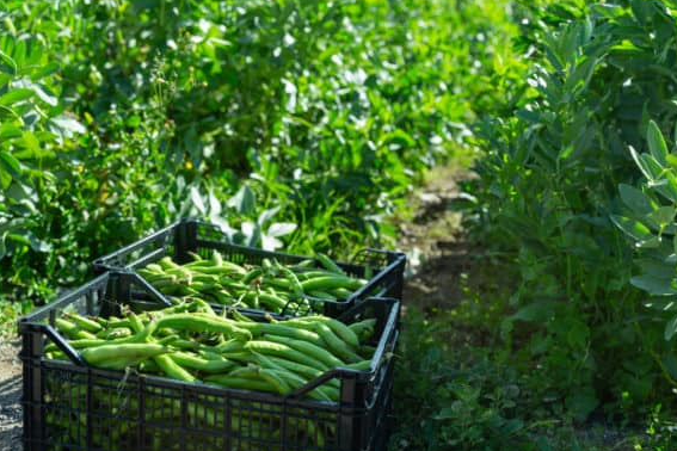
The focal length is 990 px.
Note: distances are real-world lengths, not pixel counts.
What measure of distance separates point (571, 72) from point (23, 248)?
2.65m

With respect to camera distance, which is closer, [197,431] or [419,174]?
[197,431]

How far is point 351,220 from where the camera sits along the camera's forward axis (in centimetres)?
565

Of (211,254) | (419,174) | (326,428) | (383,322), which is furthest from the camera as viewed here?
(419,174)

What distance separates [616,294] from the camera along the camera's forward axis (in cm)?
398

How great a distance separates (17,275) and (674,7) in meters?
3.15

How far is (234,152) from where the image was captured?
5.85 metres

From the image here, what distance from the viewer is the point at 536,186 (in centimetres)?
389

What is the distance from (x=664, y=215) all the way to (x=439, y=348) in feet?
4.30

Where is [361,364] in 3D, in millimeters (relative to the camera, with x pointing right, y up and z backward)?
(69, -422, -2988)

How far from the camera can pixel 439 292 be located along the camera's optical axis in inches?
214

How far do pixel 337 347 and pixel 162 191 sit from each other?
2.05 metres

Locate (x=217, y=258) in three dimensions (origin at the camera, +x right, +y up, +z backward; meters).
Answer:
(-0.47, -0.13, -3.86)

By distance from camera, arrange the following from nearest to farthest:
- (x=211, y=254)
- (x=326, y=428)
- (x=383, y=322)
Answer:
(x=326, y=428), (x=383, y=322), (x=211, y=254)

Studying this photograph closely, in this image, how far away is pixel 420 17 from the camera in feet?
27.1

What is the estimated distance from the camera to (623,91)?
4.20 metres

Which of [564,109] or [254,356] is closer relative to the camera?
[254,356]

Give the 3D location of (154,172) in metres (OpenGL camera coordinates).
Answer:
(-0.95, 0.28, -5.11)

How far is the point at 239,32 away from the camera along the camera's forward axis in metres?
5.49

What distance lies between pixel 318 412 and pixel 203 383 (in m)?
0.36

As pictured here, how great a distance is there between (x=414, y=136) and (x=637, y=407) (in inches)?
95.9

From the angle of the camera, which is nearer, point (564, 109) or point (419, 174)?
point (564, 109)

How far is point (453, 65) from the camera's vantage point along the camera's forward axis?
721 centimetres
